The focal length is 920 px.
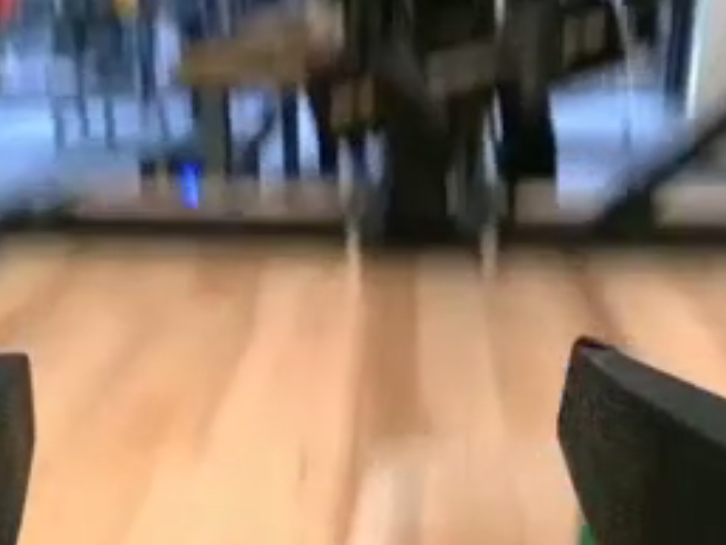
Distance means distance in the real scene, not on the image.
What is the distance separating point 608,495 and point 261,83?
6.997 ft

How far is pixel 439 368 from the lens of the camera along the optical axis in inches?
22.46

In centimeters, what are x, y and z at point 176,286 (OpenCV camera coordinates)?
(-14.5, 1.1, 69.4)

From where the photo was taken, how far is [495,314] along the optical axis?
653mm

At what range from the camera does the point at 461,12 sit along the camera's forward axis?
1.884 feet

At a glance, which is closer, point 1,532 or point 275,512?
point 1,532

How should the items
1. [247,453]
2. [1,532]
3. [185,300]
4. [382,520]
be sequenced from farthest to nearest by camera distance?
[185,300] → [247,453] → [382,520] → [1,532]

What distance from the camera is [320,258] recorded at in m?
0.76

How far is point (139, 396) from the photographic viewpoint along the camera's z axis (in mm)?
529

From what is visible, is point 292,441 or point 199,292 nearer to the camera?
point 292,441

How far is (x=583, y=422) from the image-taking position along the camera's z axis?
10.6 centimetres

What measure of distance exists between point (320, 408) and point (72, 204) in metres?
0.43

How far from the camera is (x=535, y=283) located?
70.6cm

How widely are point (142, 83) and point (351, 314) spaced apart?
4163 mm

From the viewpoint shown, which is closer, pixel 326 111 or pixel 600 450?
pixel 600 450

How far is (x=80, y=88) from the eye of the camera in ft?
14.84

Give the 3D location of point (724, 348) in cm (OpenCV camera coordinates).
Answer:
(21.6, 4.5, 60.4)

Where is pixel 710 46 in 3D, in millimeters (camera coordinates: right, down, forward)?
(1665, -1112, 4755)

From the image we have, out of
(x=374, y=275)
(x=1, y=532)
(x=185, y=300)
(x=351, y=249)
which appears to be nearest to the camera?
(x=1, y=532)

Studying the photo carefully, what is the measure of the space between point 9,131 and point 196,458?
15.010 feet

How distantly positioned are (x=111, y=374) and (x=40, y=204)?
341 mm

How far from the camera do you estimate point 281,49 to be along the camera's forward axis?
2.31 m

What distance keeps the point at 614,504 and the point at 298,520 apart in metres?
0.34
